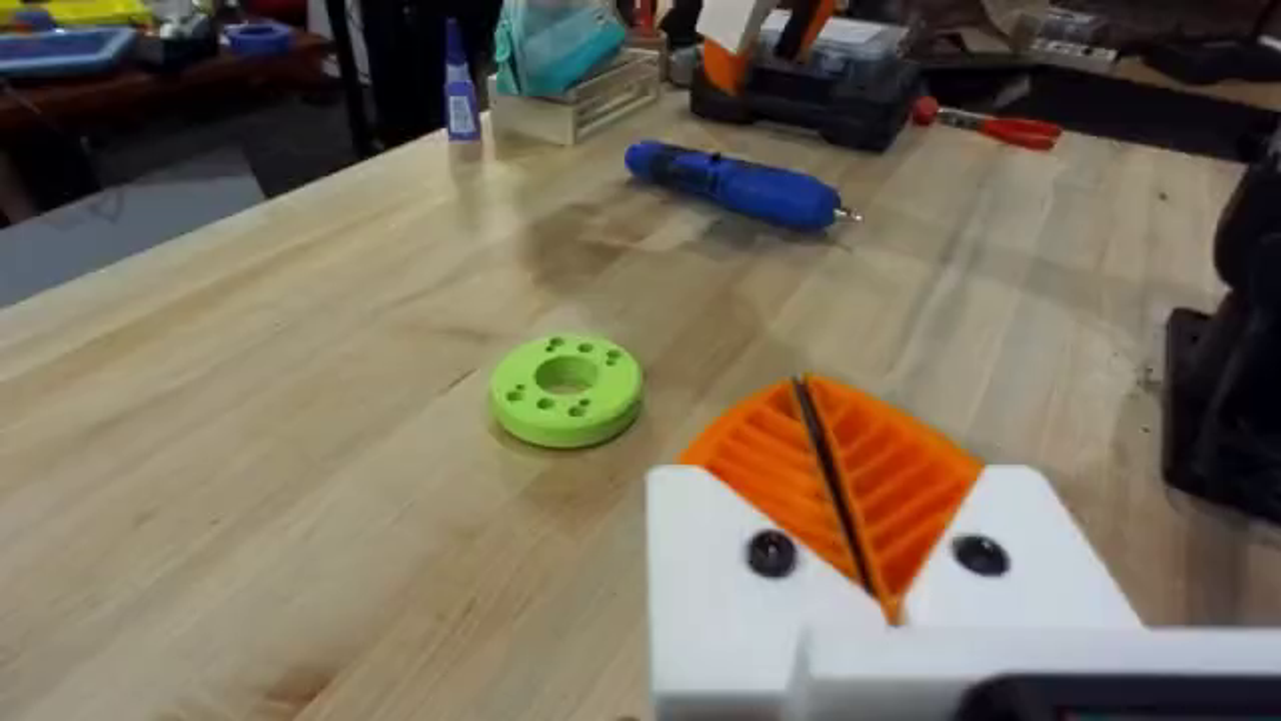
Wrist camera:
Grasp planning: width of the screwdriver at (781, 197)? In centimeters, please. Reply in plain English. The screwdriver at (781, 197): about 4.0 cm.
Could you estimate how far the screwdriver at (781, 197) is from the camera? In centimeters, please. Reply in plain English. It's 60.7 cm away.
